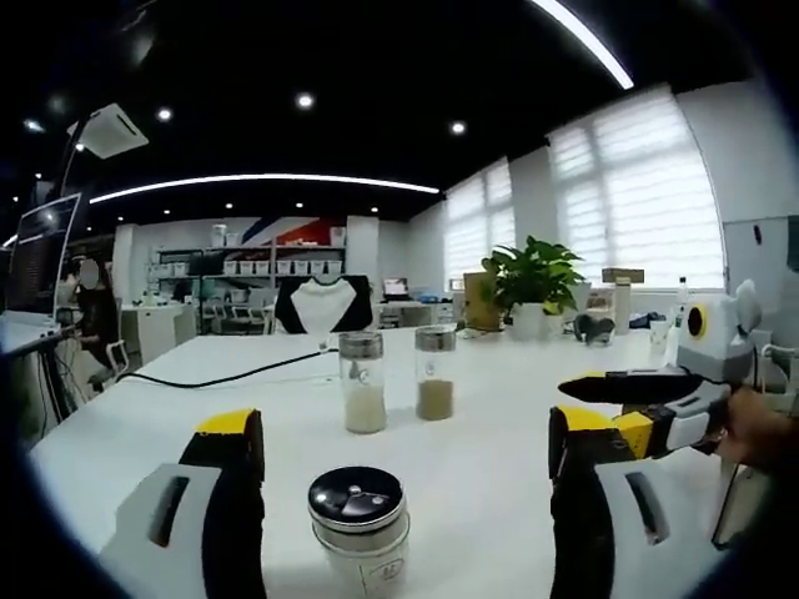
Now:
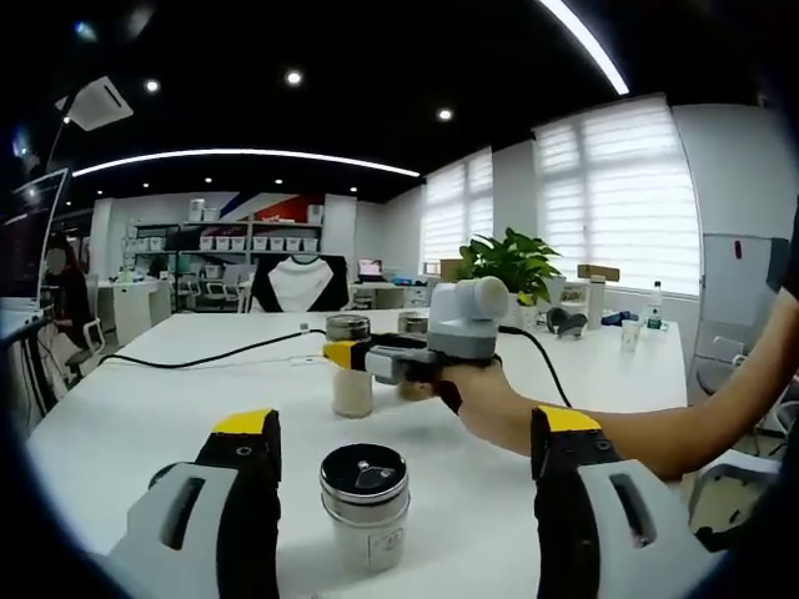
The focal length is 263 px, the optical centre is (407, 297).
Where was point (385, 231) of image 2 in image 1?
[408, 249]
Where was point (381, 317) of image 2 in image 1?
[400, 334]
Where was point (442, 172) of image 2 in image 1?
[461, 187]
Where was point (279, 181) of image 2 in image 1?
[299, 205]
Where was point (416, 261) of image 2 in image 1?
[441, 278]
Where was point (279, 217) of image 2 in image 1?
[302, 240]
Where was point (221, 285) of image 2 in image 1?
[246, 308]
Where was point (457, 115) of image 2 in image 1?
[470, 128]
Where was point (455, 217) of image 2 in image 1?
[477, 231]
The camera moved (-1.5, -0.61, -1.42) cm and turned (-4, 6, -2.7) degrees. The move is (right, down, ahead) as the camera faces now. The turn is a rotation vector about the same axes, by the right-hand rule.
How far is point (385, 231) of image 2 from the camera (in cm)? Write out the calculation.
Match in image 1: (408, 249)
Lens distortion: small
With the camera's turn undone = (408, 249) rotated by (4, -6, 2.7) degrees = (383, 229)
Shift in x = 383 - 385 = -2 px, too small to triangulate
Depth by eye ≈ 559.5 cm
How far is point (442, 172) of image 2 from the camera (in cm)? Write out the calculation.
Match in image 1: (461, 187)
Lens distortion: too large to triangulate
Depth by eye ≈ 392.8 cm
